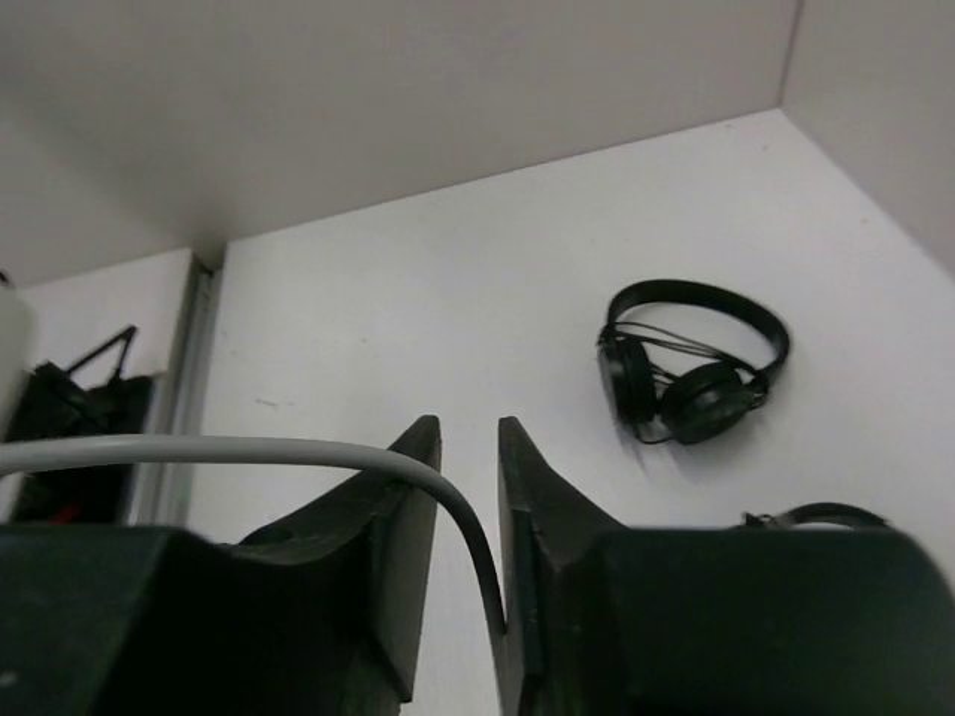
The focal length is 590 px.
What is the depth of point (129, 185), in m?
0.638
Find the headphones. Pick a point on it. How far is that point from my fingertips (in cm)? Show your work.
Where the fingertips would meet: pixel (467, 429), depth: about 14.9 cm
Headphones: pixel (705, 402), depth: about 41.1 cm
Forward = object depth - fingertip depth = 41.1 - 14.9 = 26.2 cm
Right of the fingertips: about 15.7 cm
Down from the fingertips: about 1.5 cm
Straight-line distance = sqrt(forward^2 + right^2 + down^2) = sqrt(26.2^2 + 15.7^2 + 1.5^2) = 30.6 cm
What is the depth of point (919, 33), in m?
0.486
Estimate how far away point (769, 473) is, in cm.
43.1
